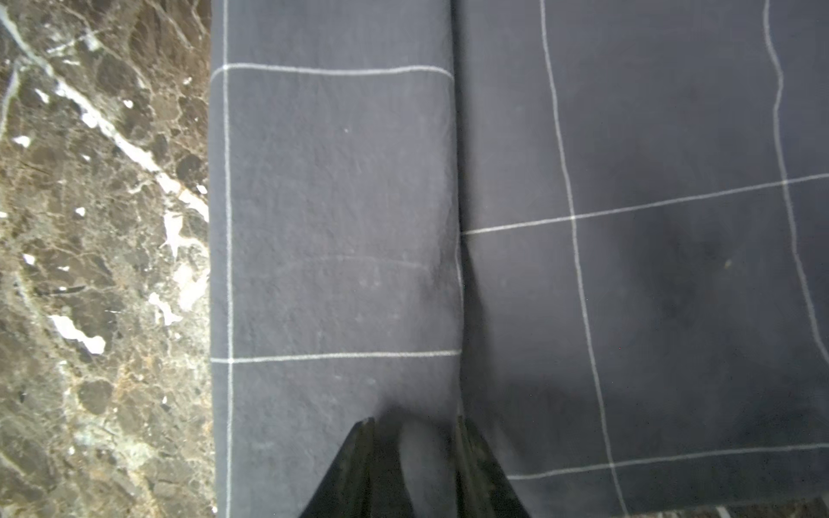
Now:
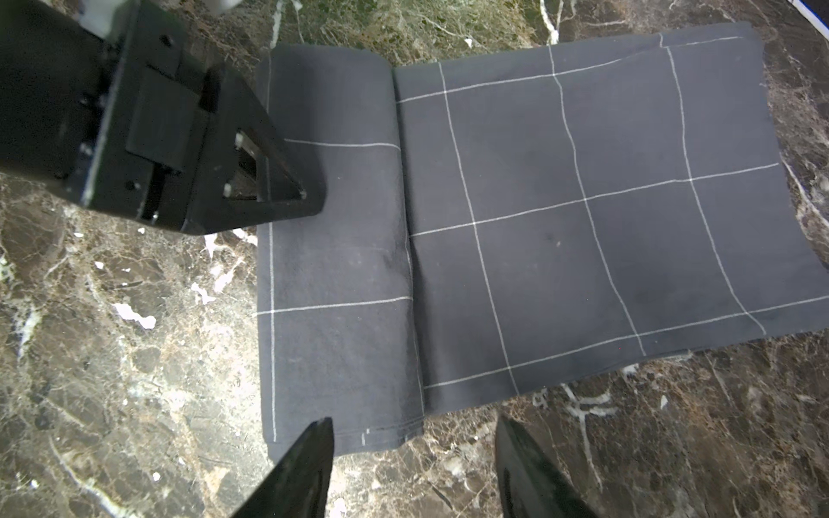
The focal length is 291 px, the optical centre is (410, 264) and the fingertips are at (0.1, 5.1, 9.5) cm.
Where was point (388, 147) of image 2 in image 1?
[433, 75]
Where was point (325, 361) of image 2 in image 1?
[312, 451]
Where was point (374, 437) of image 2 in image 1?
out of view
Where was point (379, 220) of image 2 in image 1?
[414, 211]
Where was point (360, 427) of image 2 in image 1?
out of view
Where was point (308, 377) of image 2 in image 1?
[283, 476]
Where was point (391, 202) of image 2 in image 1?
[436, 177]
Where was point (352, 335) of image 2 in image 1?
[358, 408]
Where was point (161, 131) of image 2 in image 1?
out of view
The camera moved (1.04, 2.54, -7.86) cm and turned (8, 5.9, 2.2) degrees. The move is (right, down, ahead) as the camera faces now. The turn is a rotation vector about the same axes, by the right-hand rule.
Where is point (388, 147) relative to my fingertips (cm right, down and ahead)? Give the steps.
Match in image 1: (433, 75)
Lens distortion: small, but non-square pixels can throw off triangulation
Estimated depth ≈ 19.2 cm
Right of the camera ≈ -1.5 cm
Down from the camera ≈ -7.2 cm
Offset = (right, down, depth) − fingertips = (-1.5, -7.2, 19.2) − (0.1, 5.1, 9.5) = (-1.6, -12.3, 9.7) cm
Between the fingers? no
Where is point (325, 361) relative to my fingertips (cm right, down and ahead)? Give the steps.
Match in image 1: (312, 451)
Lens distortion: small
With the camera's turn undone = (312, 451) rotated by (-8, -5.9, -2.2) degrees = (273, 530)
Disparity in y = 530 − 361 = 169 px
Pixels from centre = 530 − 264 = 266 px
Depth = (focal length × move down − pixels from centre × move ahead) ÷ disparity = (291 × 2.54 − 266 × (-7.86)) ÷ 169 = (739.14 − (-2090.76)) ÷ 169 = 2829.9 ÷ 169 = 16.7 cm
Right of the camera ≈ -4.9 cm
Down from the camera ≈ 5.2 cm
Offset = (right, down, depth) − fingertips = (-4.9, 5.2, 16.7) − (0.1, 5.1, 9.5) = (-5.0, 0.1, 7.2) cm
Between the fingers? no
